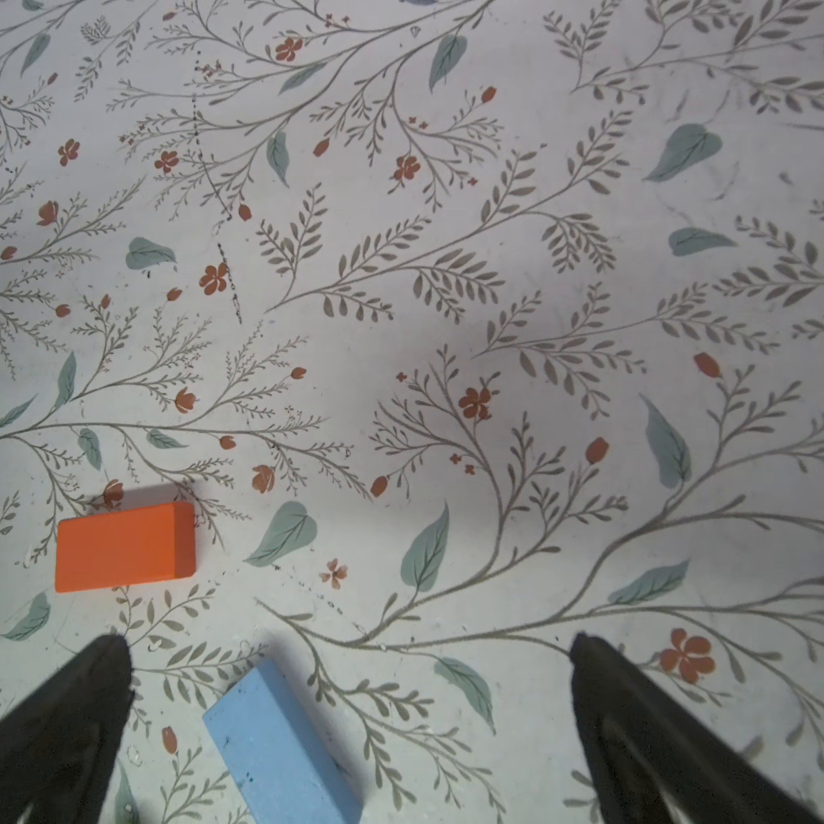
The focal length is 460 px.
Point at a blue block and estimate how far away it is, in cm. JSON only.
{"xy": [278, 742], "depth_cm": 16.7}
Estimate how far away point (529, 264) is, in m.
0.198
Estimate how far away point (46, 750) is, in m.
0.070
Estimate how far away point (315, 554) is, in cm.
19.2
